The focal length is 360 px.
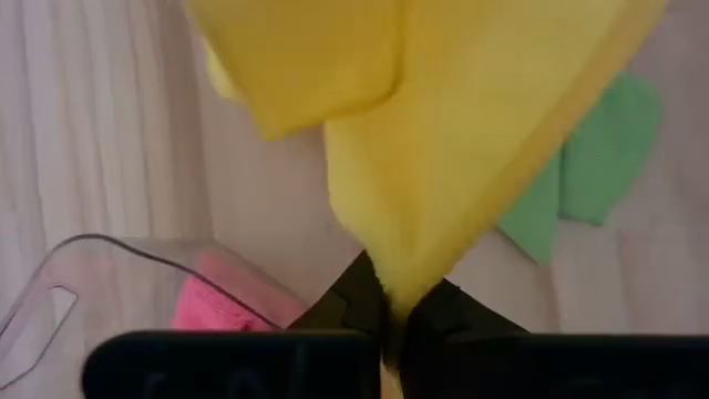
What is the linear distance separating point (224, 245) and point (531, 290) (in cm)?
23.3

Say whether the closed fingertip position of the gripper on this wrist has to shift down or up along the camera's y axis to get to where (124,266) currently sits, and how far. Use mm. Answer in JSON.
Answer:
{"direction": "down", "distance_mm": 31}

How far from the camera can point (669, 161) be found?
0.837 feet

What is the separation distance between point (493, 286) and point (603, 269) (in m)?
0.079

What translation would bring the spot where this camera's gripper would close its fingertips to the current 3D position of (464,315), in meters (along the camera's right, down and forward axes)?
(0.009, 0.001, -0.045)

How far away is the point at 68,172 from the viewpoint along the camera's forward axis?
0.940 feet

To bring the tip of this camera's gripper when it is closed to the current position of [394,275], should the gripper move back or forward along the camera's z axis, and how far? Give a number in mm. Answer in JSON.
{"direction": "back", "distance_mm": 24}

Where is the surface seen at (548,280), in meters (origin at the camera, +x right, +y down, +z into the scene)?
(0.140, 0.056, 0.260)

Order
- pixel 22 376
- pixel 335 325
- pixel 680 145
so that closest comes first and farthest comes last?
1. pixel 335 325
2. pixel 680 145
3. pixel 22 376

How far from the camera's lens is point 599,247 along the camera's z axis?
0.845 ft

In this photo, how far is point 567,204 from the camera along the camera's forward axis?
9.80 inches

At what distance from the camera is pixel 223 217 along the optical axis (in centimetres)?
27.7

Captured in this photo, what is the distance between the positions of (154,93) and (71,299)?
17.8 centimetres

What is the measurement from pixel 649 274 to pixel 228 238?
0.311 metres

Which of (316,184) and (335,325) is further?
(316,184)

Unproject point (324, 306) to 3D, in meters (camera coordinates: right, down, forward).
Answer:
(-0.006, 0.019, 0.068)

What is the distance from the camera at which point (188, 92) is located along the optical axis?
0.282 m

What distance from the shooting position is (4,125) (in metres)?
0.291

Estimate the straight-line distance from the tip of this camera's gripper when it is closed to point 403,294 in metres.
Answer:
0.030

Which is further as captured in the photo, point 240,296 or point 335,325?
point 240,296

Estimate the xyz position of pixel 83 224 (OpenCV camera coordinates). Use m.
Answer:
(-0.219, 0.017, 0.284)

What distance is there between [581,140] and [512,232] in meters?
0.075

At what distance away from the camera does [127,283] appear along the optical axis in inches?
11.06

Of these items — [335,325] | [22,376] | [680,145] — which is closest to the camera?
[335,325]

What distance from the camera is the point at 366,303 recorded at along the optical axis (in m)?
0.069

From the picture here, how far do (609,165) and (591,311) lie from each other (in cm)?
10.5

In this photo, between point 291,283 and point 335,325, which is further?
point 291,283
